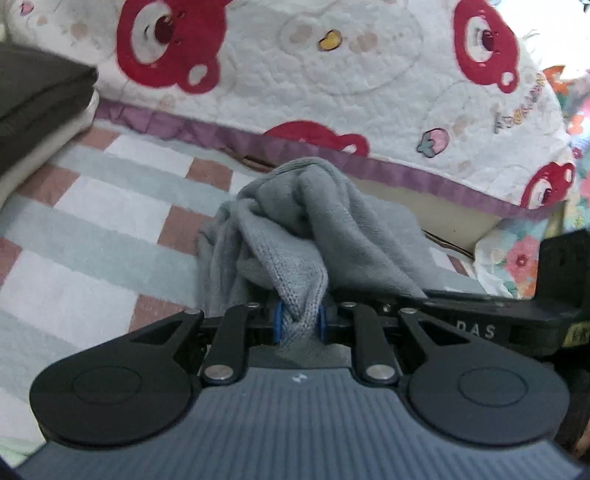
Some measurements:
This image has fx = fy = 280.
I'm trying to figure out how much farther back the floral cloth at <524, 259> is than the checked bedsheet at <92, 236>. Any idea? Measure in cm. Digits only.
43

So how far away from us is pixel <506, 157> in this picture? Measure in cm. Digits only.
52

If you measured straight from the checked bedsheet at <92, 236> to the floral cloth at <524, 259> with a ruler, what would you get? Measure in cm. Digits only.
103

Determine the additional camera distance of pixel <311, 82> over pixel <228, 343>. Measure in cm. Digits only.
34

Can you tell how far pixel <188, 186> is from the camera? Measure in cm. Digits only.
35

